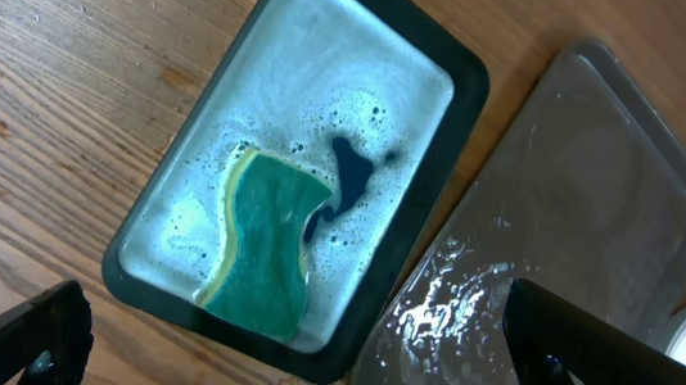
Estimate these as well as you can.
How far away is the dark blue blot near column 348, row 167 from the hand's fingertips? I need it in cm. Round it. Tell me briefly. Something like 24 cm.
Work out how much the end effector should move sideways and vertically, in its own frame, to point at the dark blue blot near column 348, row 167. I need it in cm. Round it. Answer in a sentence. It's 4 cm right and 8 cm down in the gripper's frame.
